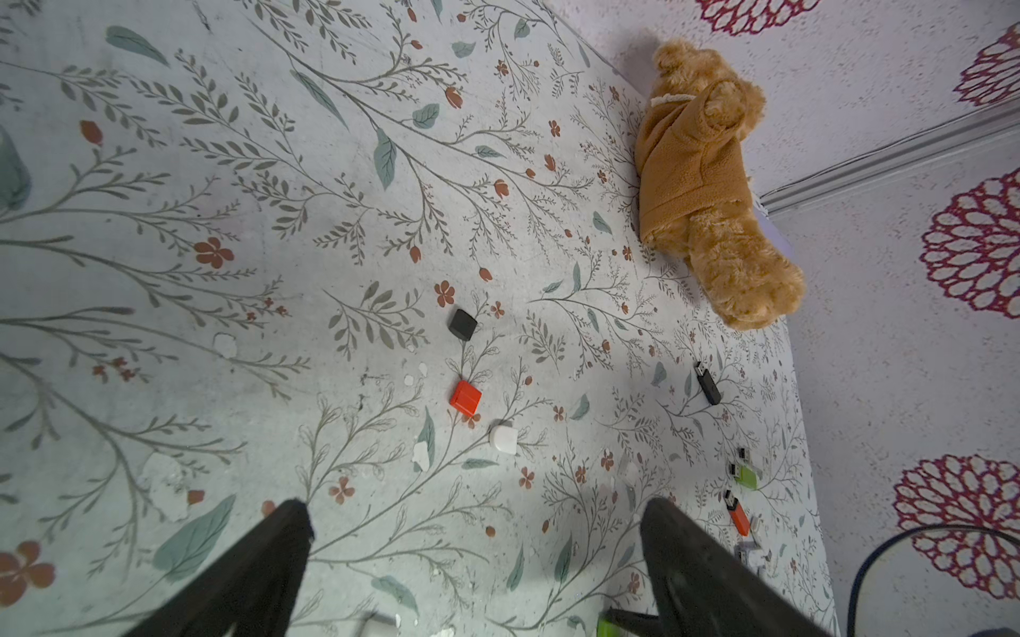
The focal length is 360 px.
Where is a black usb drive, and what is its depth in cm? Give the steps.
Pixel: (703, 372)
Endpoints: (697, 362), (717, 404)
Apparent size = √((717 − 697)² + (404 − 362)²) = 47 px
Actual size ≈ 5.6 cm
Distance = focal length × actual size / apparent size = 360 × 5.6 / 47 = 42.9 cm
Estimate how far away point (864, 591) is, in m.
0.586
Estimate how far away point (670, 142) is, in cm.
36.3
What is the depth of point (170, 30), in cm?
18.4
